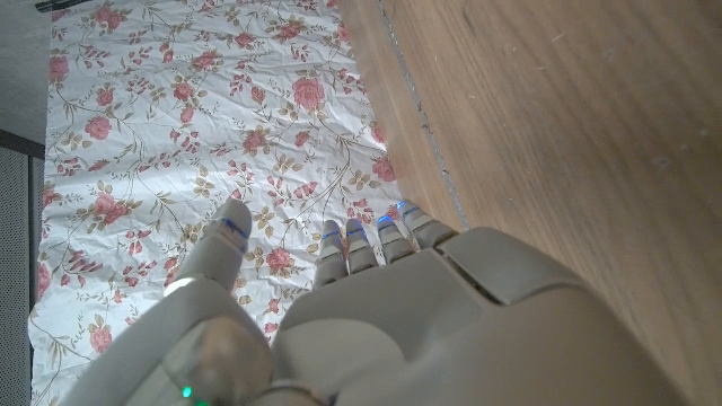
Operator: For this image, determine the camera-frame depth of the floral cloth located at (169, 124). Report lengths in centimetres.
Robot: I'd estimate 64 cm.
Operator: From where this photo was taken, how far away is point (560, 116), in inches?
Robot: Around 5 in.
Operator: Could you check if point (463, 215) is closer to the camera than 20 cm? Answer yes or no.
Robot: No.
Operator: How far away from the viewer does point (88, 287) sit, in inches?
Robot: I'd say 21 in.
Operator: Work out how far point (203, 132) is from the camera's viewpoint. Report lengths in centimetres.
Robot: It's roughly 64 cm from the lens.
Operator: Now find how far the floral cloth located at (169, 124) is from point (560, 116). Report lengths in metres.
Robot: It comes to 0.79 m.
